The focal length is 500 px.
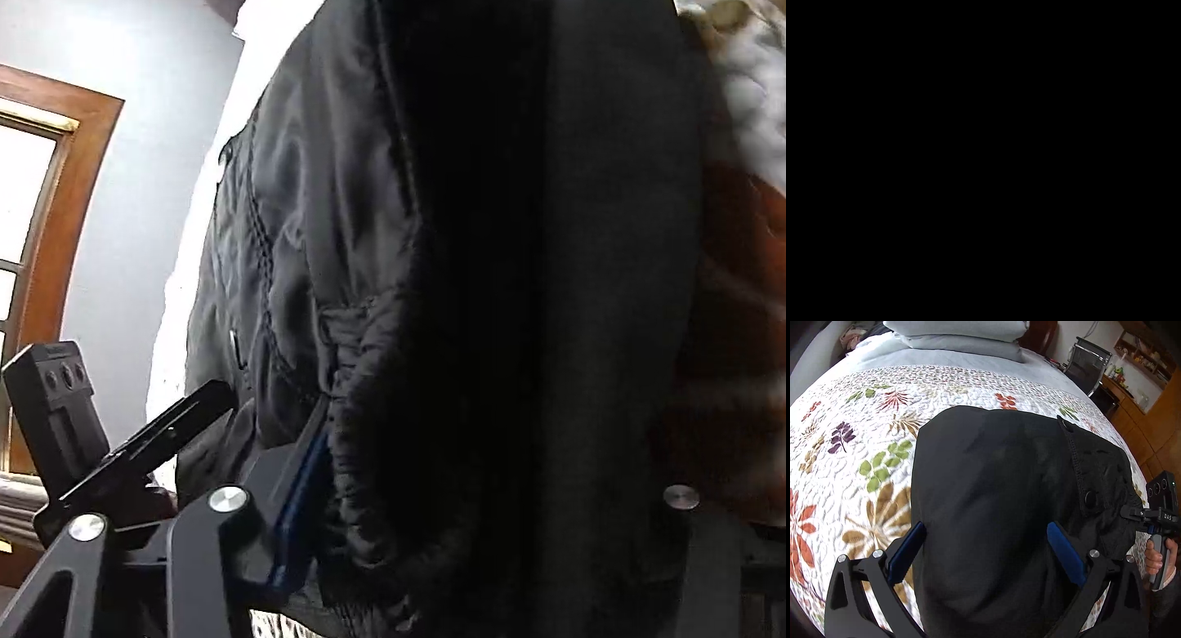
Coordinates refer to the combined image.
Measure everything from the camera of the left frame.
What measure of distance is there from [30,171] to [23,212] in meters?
0.153

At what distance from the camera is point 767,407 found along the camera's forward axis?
8.9cm

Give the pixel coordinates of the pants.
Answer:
(437, 224)

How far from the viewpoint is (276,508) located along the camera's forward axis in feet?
0.271

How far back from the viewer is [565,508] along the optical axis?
0.265ft

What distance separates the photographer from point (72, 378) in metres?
0.284

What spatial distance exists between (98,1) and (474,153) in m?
2.206

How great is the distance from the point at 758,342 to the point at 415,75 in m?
0.095

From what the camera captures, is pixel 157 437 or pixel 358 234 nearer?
pixel 358 234

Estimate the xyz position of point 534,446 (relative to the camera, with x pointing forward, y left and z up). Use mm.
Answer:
(89, -26, -24)

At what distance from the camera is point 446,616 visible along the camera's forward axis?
0.086 meters

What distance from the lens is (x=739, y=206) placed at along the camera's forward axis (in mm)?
100

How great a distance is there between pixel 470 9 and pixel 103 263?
1708 millimetres

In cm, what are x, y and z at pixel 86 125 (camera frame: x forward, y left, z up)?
(145.7, 111.9, 65.2)

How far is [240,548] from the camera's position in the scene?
0.075m

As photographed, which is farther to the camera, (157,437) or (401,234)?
(157,437)

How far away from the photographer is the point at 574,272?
0.285ft
